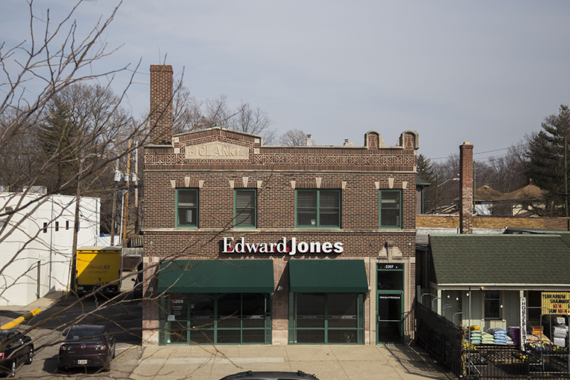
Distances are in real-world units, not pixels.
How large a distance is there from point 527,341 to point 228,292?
39.4 feet

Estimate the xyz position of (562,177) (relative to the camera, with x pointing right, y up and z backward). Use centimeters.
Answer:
(3028, 135, -5458)

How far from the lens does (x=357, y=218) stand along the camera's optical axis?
21.1 metres

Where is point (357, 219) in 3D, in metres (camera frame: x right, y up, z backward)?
(3.07, -1.25, -21.11)

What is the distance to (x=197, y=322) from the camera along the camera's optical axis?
67.2ft

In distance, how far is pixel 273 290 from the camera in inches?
779

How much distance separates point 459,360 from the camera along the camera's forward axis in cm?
1638

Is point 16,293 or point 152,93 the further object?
point 16,293

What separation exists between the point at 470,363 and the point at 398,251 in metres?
5.88

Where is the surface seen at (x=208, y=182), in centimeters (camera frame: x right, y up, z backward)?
(-322, 33, -2073)

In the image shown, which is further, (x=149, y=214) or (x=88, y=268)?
(x=88, y=268)

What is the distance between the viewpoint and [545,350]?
682 inches

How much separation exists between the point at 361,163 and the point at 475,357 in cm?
859

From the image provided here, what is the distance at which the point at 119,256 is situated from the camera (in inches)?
1286

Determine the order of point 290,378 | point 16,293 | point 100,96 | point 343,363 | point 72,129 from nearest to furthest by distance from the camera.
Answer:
point 100,96 → point 72,129 → point 290,378 → point 343,363 → point 16,293

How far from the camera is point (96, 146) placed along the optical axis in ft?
14.7

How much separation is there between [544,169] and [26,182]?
61981mm

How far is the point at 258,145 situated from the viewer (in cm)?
2094

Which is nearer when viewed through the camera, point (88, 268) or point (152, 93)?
point (152, 93)

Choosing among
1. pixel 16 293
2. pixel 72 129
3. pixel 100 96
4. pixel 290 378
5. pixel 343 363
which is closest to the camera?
pixel 100 96

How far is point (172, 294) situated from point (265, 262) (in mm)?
3944

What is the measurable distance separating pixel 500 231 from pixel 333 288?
17.2 meters

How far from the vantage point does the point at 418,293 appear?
21270mm
